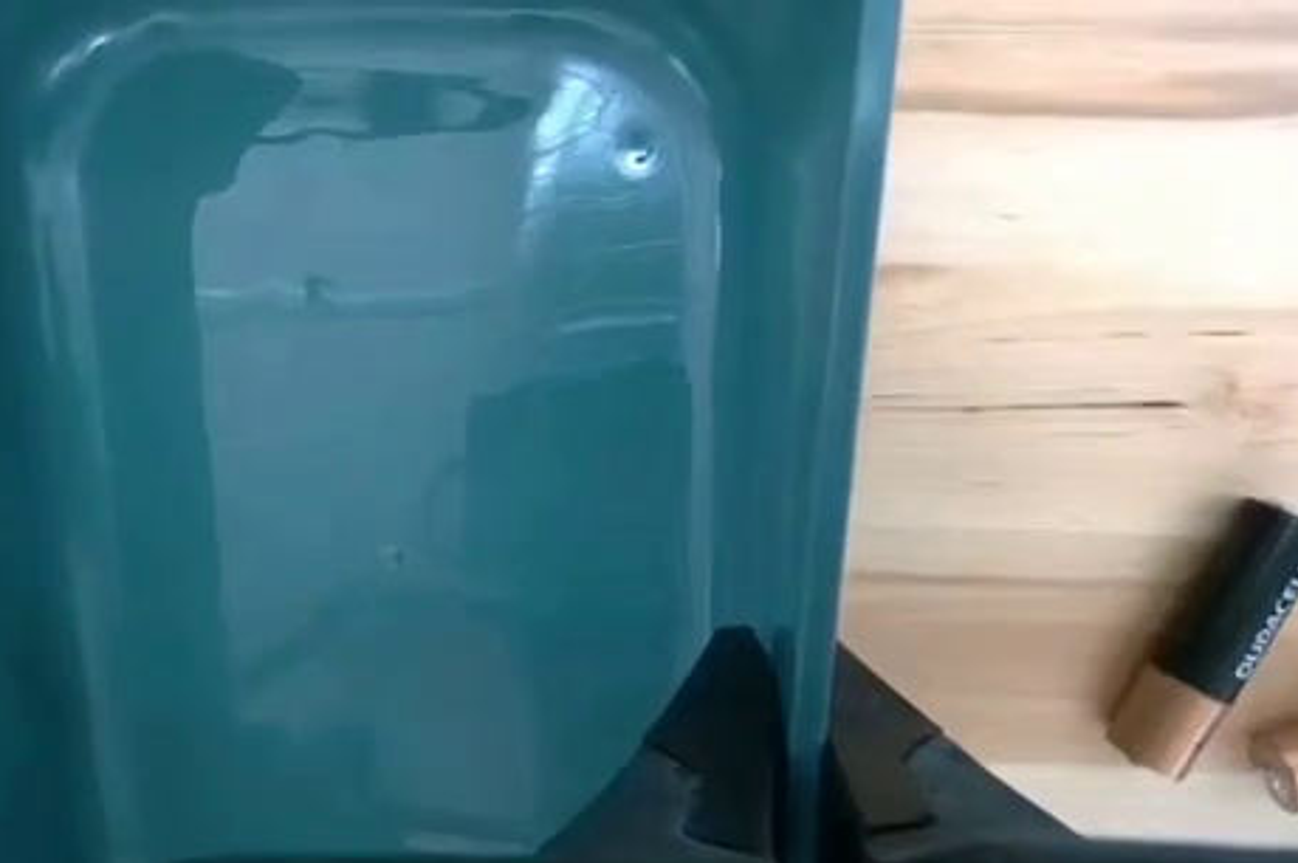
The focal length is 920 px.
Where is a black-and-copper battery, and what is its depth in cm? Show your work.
Pixel: (1262, 562)
Opposite edges: (1140, 762), (1293, 515)
Apparent span = sqrt((1293 - 1140)^2 + (762 - 515)^2) = 291 px
Actual span ≈ 4.7 cm
Distance from the camera = focal length * actual span / apparent span = 920 * 4.7 / 291 = 14.9 cm
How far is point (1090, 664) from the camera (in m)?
0.163
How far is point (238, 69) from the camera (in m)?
0.143
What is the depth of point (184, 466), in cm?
15.7
